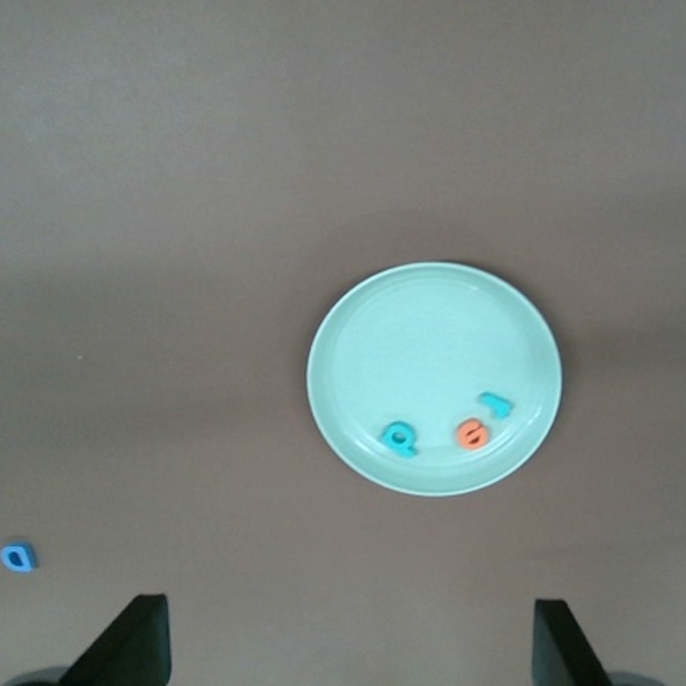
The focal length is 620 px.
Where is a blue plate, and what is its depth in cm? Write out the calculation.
Pixel: (431, 348)
Endpoints: (308, 379), (561, 379)
Apparent span = 561 - 308 = 253 px
Actual span ≈ 19.8 cm
Depth = focal length × actual span / apparent span = 620 × 19.8 / 253 = 48.5 cm
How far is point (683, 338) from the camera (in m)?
0.478
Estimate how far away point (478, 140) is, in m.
0.435
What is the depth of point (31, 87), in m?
0.446
